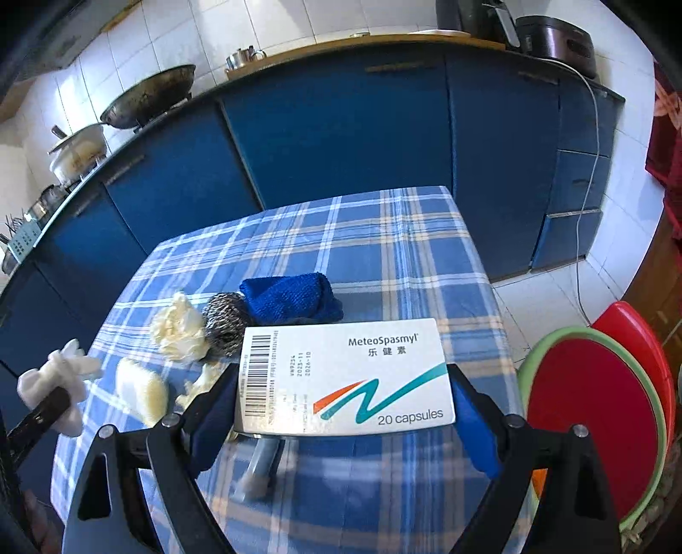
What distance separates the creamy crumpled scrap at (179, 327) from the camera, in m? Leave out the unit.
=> 0.195
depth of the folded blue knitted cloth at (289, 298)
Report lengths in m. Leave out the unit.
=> 0.198
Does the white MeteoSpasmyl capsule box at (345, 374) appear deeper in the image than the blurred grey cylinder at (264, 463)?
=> Nope
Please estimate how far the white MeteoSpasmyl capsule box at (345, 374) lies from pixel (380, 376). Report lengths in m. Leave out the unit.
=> 0.014
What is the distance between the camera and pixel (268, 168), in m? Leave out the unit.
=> 0.497
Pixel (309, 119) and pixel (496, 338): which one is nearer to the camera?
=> pixel (496, 338)
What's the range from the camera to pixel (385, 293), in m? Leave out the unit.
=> 0.225
